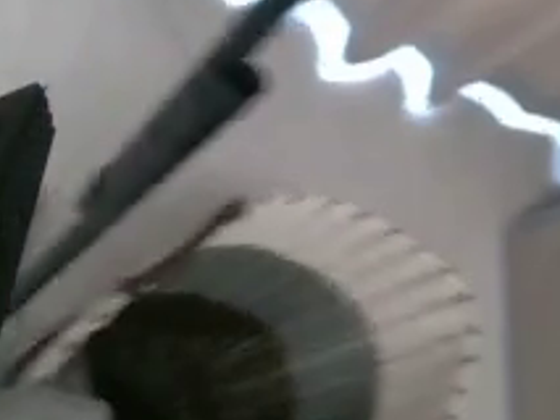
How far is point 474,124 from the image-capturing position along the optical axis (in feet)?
5.452

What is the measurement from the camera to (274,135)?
1.405m

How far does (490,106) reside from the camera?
1.679 m

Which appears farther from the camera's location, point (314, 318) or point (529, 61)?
point (529, 61)

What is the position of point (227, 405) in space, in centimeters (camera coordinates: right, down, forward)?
(-6.9, 25.7, 115.9)

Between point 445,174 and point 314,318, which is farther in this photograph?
point 445,174

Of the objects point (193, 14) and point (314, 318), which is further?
point (193, 14)

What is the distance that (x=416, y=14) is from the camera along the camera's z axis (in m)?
1.441

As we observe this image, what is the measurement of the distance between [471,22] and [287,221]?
72.8 cm

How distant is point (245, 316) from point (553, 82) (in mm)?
830

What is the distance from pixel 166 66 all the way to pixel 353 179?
374 mm

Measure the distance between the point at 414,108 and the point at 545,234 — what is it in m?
0.336

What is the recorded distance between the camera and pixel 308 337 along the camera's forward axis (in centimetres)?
107.3

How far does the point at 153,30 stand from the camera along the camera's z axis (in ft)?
4.432

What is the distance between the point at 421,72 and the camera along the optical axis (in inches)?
62.27

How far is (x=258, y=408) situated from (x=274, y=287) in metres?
0.198

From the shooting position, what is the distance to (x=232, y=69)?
0.467 metres

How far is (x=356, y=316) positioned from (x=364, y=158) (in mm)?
527

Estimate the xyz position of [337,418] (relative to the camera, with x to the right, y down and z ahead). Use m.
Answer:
(0.070, 0.246, 1.035)

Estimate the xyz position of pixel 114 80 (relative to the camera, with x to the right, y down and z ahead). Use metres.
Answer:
(-0.251, -0.200, 1.285)

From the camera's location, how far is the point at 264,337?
1114 mm
